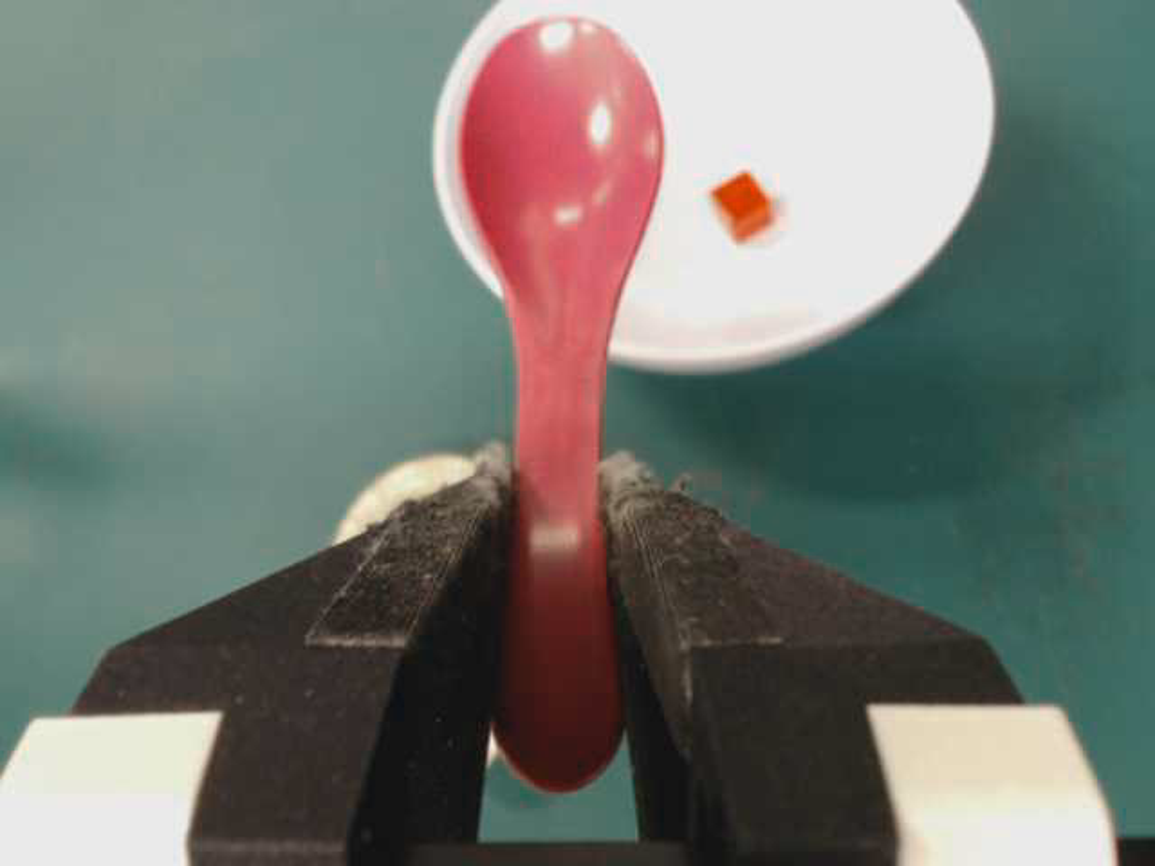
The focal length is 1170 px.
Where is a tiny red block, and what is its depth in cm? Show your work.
Location: (740, 202)
Edges: (728, 179), (761, 233)
Size in the image = sqrt((761 - 728)**2 + (233 - 179)**2) = 63 px
Real size ~ 2.0 cm
Distance = focal length * real size / size in the image = 1170 * 2.0 / 63 = 37.1 cm
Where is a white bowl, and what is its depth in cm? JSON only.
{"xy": [867, 237], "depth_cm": 35.8}
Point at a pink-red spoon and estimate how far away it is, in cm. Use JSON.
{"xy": [556, 217], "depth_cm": 17.0}
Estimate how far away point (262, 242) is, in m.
0.43
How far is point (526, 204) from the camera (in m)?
0.17
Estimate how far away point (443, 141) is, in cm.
34.2
